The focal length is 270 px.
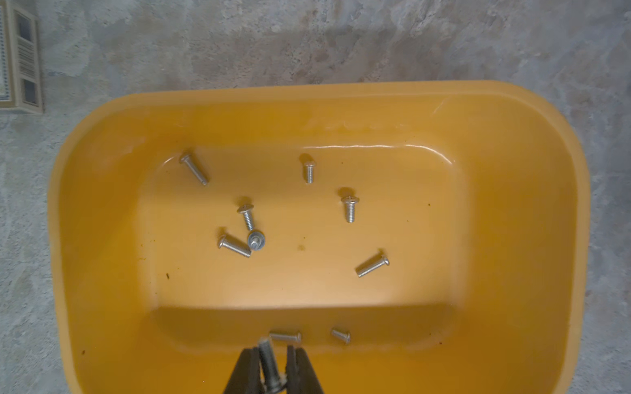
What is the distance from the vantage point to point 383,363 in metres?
0.184

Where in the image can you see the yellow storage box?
(318, 92)

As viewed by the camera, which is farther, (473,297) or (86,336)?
(473,297)

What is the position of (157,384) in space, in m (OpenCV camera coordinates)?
(-0.094, 0.104, 0.146)

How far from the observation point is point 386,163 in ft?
0.610

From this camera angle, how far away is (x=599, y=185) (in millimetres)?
209

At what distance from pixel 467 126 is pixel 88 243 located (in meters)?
0.209

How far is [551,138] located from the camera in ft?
0.443

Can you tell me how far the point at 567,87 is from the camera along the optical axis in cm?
20.1

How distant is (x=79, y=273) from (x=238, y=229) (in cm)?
8.8

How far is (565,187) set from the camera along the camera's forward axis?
5.45 inches

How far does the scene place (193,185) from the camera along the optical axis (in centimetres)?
17.1

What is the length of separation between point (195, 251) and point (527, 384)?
196 mm

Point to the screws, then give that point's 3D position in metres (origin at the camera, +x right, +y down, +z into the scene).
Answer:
[350,209], at (0.021, 0.008, 0.183)

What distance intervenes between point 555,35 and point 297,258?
0.690ft

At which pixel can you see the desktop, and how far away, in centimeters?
(361, 11), 18.2 centimeters

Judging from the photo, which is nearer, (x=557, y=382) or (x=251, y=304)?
(x=557, y=382)

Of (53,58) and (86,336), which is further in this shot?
(53,58)

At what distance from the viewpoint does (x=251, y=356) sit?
0.276 feet

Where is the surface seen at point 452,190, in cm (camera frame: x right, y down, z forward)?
(8.8, -0.3, 19.4)
